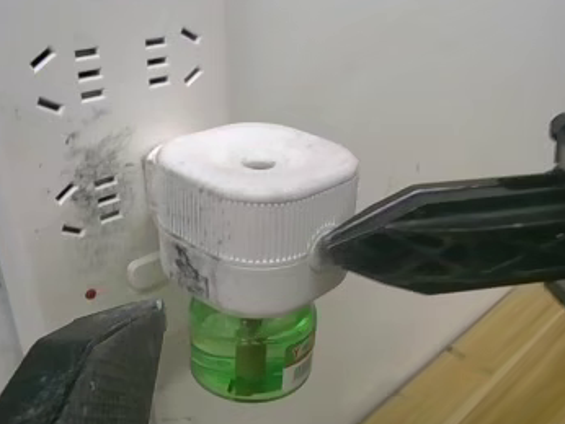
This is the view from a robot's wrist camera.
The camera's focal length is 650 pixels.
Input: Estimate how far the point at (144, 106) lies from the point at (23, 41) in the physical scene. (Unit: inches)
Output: 1.8 in
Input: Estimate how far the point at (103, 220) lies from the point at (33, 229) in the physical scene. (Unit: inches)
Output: 1.0 in
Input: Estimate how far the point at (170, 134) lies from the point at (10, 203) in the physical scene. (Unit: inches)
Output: 2.4 in
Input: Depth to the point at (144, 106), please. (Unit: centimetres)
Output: 23.9 cm
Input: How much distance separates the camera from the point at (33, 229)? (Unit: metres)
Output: 0.228 m
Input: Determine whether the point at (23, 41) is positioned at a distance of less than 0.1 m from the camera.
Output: Nope
